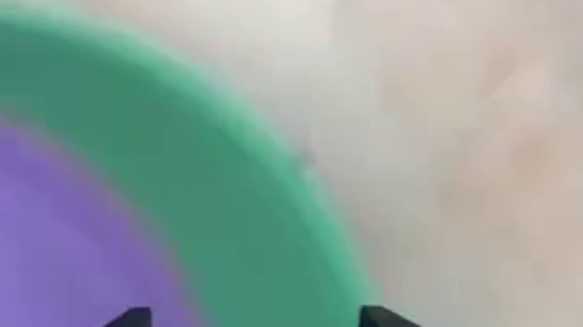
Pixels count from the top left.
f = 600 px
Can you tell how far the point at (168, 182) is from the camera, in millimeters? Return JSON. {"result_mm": 168}
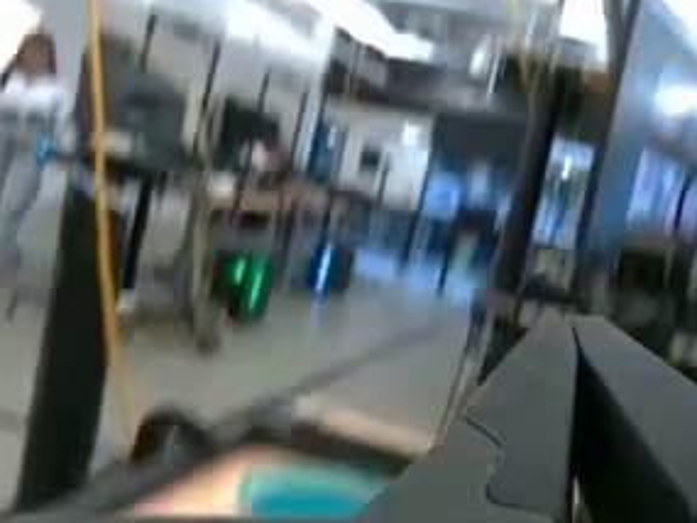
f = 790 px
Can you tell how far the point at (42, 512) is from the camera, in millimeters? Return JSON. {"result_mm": 601}
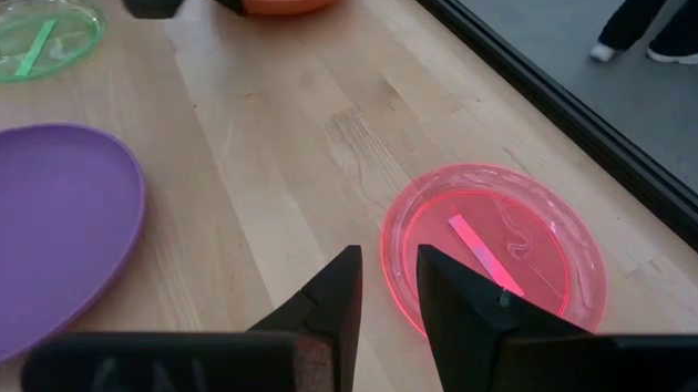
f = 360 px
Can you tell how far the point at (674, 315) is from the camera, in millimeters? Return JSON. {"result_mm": 246}
